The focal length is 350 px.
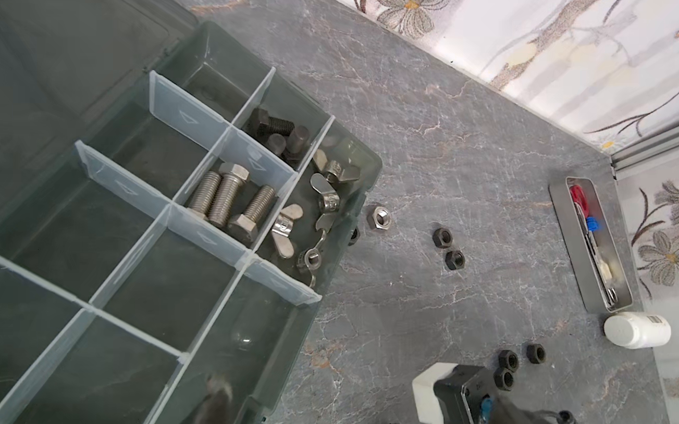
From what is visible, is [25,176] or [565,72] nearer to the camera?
[25,176]

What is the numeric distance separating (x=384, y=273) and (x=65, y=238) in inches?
10.51

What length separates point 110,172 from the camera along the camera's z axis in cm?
24.1

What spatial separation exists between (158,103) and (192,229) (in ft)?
0.34

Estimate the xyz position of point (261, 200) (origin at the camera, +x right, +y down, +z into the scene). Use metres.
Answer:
(-0.066, -0.009, 0.310)

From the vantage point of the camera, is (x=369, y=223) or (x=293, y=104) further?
(x=369, y=223)

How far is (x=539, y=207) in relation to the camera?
0.53 metres

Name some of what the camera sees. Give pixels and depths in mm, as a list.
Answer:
- metal tray (572, 250): 523 mm
- box (274, 368): 278 mm

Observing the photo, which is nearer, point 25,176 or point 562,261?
point 25,176

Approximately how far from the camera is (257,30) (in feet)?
1.27

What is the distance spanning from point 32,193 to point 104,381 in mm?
121

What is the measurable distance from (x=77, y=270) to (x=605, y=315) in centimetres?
66.6

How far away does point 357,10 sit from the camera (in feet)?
1.66

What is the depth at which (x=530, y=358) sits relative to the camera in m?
0.42

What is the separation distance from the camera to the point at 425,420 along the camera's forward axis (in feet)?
0.74

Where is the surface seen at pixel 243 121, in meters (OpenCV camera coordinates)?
(-0.083, -0.074, 0.310)

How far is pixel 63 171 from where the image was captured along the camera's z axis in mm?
237

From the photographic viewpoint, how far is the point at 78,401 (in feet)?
0.77
